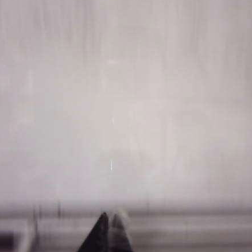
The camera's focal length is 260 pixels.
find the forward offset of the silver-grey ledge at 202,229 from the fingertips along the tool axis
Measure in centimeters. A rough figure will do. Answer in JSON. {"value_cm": 20}
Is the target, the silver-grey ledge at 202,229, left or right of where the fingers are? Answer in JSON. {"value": "right"}
